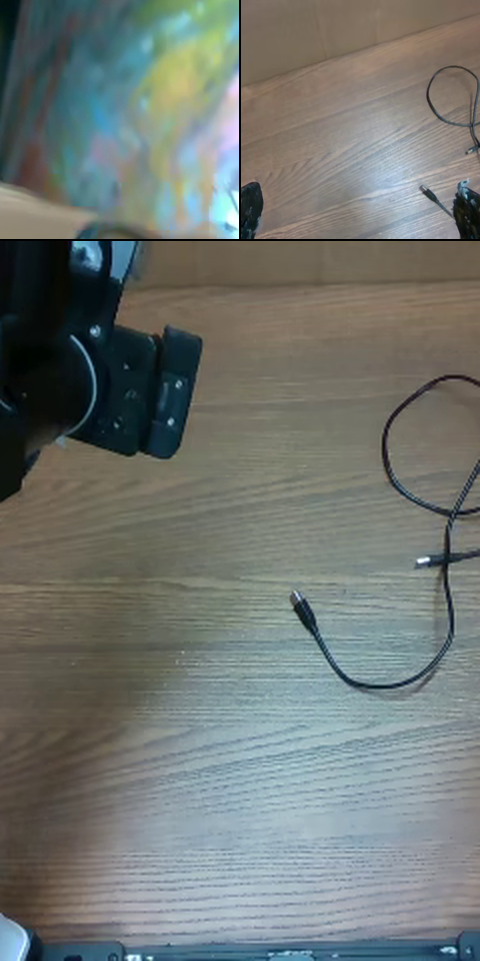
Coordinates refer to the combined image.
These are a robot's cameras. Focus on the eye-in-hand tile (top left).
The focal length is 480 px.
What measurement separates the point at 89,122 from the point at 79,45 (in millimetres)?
336

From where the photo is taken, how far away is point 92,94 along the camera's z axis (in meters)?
1.380

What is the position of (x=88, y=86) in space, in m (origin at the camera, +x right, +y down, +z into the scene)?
(-0.095, -0.094, 1.427)

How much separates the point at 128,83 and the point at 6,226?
32.39 inches

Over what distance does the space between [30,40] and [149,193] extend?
4.373 feet

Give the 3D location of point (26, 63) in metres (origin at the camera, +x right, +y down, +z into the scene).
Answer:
(-0.418, -0.247, 2.130)

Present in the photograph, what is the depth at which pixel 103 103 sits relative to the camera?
51.29 inches

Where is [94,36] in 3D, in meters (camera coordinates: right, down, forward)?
(-0.081, -0.248, 1.478)

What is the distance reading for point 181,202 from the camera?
2.927 feet

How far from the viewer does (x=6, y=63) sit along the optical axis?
8.107ft

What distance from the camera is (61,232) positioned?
0.433 metres

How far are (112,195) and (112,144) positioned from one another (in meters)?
0.134

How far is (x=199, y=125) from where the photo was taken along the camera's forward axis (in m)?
0.906

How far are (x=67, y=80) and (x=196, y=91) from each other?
73.2cm

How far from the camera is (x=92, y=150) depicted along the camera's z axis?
128.3 cm

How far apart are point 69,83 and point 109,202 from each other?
0.561m

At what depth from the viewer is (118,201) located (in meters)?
1.099

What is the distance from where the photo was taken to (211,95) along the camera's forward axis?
89.9 centimetres
